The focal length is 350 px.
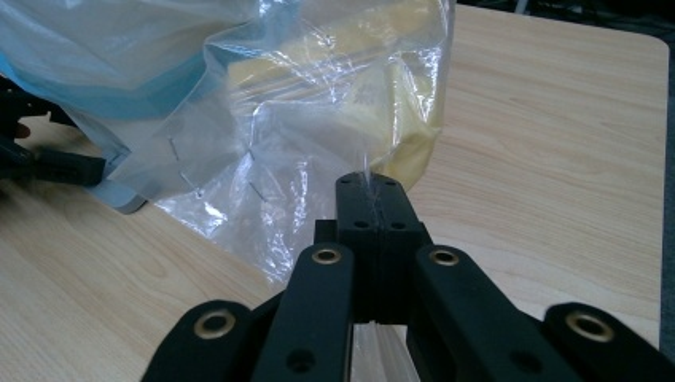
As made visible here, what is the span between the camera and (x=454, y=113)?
1.035ft

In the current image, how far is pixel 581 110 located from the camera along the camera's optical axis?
0.307 metres

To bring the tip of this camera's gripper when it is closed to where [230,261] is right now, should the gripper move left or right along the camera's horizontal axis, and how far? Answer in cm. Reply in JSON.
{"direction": "left", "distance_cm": 8.2}

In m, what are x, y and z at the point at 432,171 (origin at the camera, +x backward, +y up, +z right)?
(-0.274, 0.017, 0.076)

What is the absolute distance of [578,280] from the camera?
0.212 meters

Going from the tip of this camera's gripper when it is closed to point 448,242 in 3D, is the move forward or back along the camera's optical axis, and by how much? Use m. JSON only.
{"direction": "forward", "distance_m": 0.121}

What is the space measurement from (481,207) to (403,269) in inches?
7.47

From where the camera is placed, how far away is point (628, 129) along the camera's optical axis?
288 millimetres

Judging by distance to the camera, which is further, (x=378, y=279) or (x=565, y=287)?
(x=565, y=287)

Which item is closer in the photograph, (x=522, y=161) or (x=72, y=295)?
(x=72, y=295)

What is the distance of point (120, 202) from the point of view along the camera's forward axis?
0.860 feet

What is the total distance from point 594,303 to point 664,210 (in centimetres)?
9.8

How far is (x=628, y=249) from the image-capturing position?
22.2 cm

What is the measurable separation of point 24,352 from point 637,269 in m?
0.379

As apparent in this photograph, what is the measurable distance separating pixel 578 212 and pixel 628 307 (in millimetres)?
67

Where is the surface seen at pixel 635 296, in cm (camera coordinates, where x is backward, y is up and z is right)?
(-20.3, -6.2, 17.8)

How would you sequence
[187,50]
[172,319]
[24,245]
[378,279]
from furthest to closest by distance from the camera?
[24,245] > [172,319] > [187,50] > [378,279]

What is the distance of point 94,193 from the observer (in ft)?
0.893

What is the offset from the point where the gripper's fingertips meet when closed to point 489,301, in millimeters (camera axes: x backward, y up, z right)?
(52, -11, 18)

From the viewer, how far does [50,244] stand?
256 mm

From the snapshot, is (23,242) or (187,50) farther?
(23,242)

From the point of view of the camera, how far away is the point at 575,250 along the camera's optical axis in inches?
8.82

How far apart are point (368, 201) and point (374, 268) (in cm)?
2.1

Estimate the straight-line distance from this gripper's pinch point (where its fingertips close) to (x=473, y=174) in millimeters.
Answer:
187

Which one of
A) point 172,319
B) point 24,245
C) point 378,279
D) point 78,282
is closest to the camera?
point 378,279

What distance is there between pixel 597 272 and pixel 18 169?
385 mm

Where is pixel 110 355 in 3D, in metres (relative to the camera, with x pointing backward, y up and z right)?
(-0.203, -0.097, -0.134)
